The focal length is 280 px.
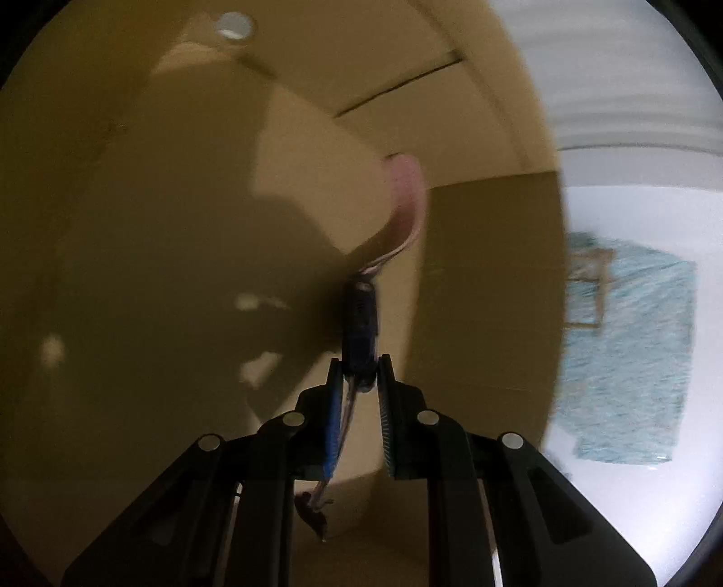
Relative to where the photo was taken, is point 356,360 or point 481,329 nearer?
point 356,360

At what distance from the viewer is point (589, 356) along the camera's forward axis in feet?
3.88

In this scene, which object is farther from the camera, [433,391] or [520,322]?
[433,391]

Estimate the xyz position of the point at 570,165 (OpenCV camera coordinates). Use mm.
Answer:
(1109, -698, 1014)

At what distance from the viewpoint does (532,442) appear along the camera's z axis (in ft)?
0.41

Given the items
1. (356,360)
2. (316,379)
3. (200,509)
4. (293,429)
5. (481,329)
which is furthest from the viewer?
(481,329)

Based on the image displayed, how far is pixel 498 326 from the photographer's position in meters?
0.16

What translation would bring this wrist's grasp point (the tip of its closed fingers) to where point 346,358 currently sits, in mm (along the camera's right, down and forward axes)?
(-6, -11, -11)

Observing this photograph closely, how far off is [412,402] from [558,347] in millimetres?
105

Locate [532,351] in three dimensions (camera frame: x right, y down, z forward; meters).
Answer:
(0.103, 0.031, 0.140)

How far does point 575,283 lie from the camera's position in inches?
48.65

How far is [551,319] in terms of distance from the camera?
13.6 cm

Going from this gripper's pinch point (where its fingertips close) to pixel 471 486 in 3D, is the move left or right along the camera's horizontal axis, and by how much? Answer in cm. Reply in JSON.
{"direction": "right", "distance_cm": 2.5}

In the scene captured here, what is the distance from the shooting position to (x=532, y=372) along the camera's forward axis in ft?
0.45

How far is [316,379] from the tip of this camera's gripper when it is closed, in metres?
0.03

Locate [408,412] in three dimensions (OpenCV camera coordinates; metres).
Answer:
(0.017, 0.037, 0.085)

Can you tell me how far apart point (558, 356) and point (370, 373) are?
0.363 feet

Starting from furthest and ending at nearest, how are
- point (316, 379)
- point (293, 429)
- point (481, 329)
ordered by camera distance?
point (481, 329) → point (316, 379) → point (293, 429)

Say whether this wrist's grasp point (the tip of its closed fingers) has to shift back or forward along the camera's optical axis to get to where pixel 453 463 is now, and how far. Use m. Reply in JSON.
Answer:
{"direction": "back", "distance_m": 0.070}

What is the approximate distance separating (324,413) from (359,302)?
0.06 meters

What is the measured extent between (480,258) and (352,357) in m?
0.12

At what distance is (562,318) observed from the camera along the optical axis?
0.429 ft

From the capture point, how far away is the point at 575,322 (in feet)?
4.25

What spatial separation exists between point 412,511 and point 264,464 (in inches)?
6.79

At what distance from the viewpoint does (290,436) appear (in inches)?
2.76

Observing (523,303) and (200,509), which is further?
(523,303)

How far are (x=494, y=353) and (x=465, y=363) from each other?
21 millimetres
